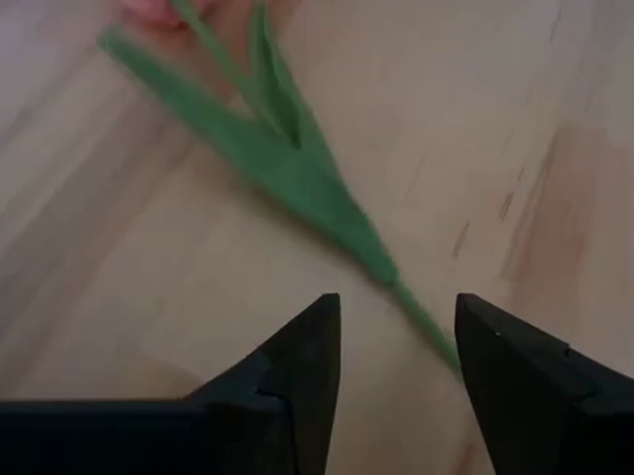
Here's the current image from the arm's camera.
Q: Please report the distance between the lens and point <375, 60>. (in inches) Reply in plain English.
A: About 6.4 in from the camera.
Q: Please report the distance between the lens and point <239, 327>. (in inches) Reply in plain English.
A: About 4.9 in from the camera.
Q: Please report the distance between the lens and point <552, 70>. (in inches) Reply in plain English.
A: About 6.5 in from the camera.
Q: Please report the distance between the lens and point <105, 393>. (in inches) Reply in plain English.
A: About 4.6 in from the camera.
